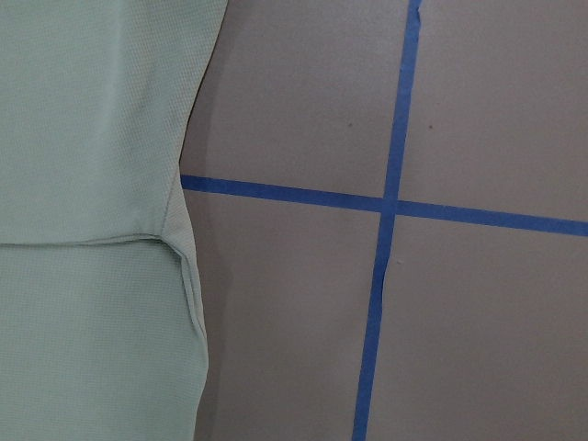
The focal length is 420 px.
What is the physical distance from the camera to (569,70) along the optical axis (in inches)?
11.43

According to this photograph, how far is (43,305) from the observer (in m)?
0.29

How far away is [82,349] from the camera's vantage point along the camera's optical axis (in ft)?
0.95

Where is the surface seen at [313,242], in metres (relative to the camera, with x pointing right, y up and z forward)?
(0.013, -0.016, 0.292)

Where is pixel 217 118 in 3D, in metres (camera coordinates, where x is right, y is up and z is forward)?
(-0.053, 0.069, 0.291)

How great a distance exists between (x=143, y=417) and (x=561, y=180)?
0.33m

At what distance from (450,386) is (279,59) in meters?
0.26

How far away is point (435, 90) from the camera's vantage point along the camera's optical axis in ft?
0.95

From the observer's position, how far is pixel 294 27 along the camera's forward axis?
0.29 metres

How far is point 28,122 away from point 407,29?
0.870 feet

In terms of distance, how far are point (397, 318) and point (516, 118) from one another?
0.16 meters

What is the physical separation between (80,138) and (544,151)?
318 mm

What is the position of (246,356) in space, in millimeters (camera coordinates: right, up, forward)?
(-34, -96, 295)

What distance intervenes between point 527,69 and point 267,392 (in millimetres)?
286

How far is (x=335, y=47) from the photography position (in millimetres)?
289

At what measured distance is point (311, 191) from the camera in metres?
0.29

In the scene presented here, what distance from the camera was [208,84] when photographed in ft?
0.95

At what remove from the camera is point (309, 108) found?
0.29 meters
